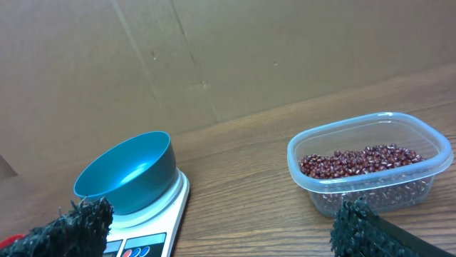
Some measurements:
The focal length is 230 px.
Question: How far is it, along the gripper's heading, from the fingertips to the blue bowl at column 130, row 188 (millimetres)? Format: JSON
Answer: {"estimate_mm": 186}

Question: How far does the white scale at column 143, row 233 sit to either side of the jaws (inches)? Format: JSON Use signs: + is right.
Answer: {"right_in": -5}

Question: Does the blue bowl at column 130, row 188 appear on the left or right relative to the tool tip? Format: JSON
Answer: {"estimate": "left"}

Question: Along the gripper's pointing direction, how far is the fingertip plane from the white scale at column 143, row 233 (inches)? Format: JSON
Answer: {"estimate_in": 7}

